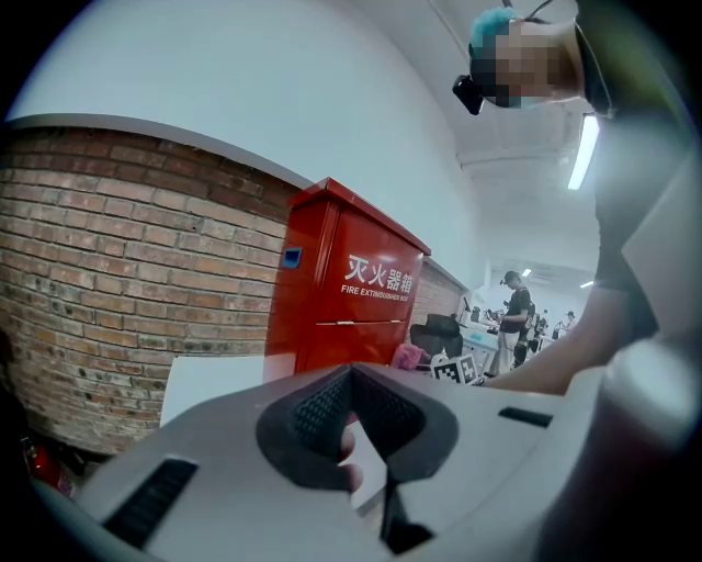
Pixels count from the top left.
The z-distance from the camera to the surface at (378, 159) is 68.8 cm.
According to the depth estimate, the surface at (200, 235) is 41.5 cm from the camera.
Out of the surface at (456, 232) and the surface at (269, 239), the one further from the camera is the surface at (456, 232).
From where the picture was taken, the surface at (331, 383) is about 8.5 cm away.
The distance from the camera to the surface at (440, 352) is 116.6 cm.
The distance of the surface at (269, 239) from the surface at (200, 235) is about 24.1 cm.
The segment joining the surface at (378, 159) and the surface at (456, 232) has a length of 139.9 cm.
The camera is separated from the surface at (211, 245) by 44.4 cm.
